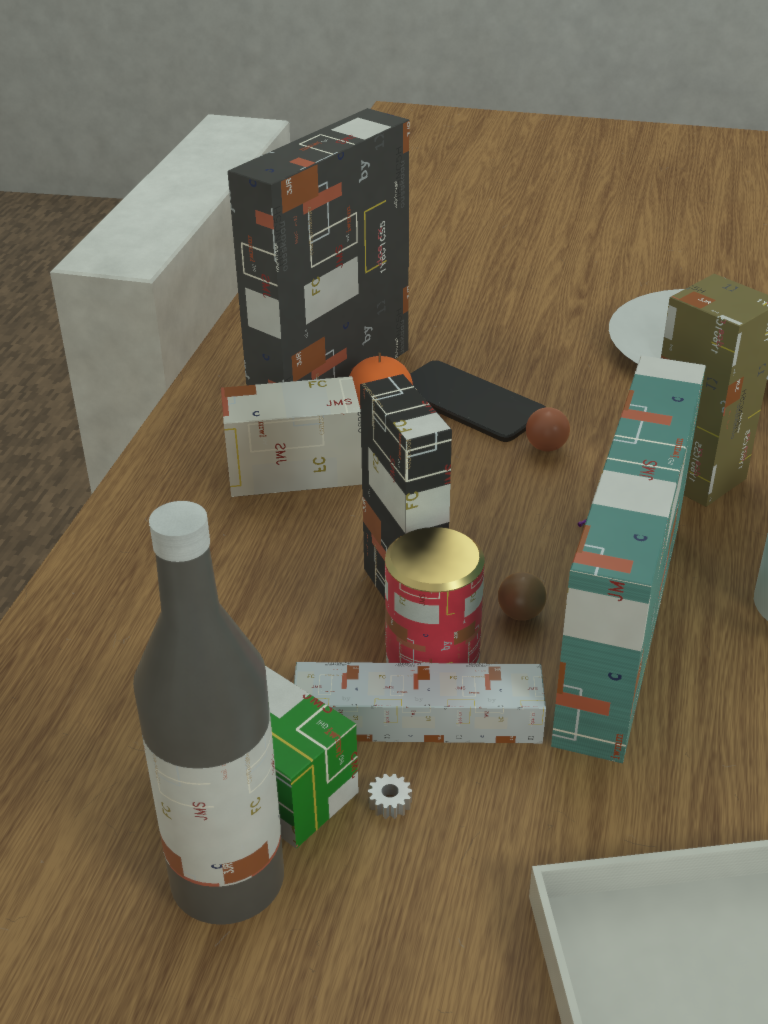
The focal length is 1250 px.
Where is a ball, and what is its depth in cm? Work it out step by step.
Pixel: (547, 429)
Edges: (526, 429), (569, 429)
Size in pixels = 569 - 526 = 43 px
Real size ≈ 4.1 cm
Distance from the camera = focal length × real size / size in pixels = 1250 × 4.1 / 43 = 119.2 cm
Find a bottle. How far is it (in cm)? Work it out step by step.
Pixel: (207, 735)
Edges: (139, 718), (268, 706)
Size in pixels = √((268 - 139)² + (718 - 706)²) = 130 px
Real size ≈ 7.3 cm
Distance from the camera = focal length × real size / size in pixels = 1250 × 7.3 / 130 = 70.2 cm
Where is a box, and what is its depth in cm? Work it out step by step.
Pixel: (292, 436)
Edges: (288, 382), (298, 490)
Size in pixels = √((298 - 288)² + (490 - 382)²) = 108 px
Real size ≈ 10.2 cm
Distance from the camera = focal length × real size / size in pixels = 1250 × 10.2 / 108 = 118.1 cm
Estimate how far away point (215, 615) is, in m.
0.681
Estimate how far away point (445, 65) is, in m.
3.578
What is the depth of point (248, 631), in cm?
102.1
